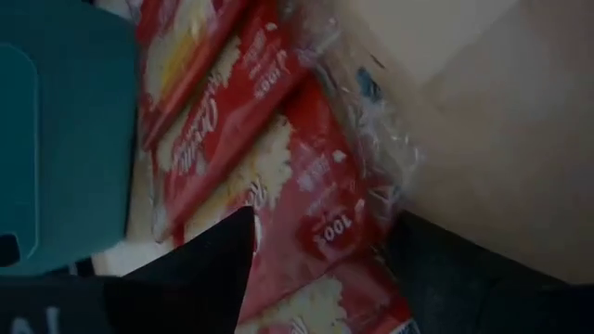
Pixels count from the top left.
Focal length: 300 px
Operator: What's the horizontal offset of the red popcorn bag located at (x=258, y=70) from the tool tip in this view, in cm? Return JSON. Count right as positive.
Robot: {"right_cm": -2.8}
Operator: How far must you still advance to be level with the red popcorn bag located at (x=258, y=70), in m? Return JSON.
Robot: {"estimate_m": 0.039}
